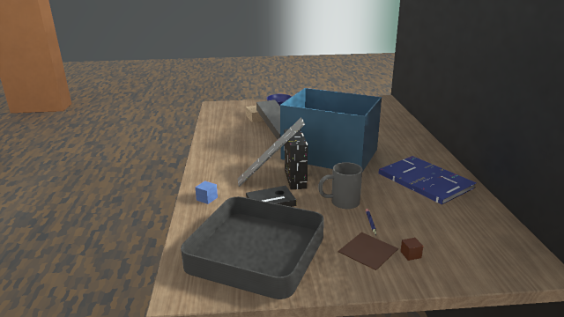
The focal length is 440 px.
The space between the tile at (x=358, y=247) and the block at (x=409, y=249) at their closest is 7 mm.
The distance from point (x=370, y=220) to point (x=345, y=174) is 117 mm.
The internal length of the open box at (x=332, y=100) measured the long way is 236 mm.
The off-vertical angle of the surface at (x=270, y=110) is 80 deg.
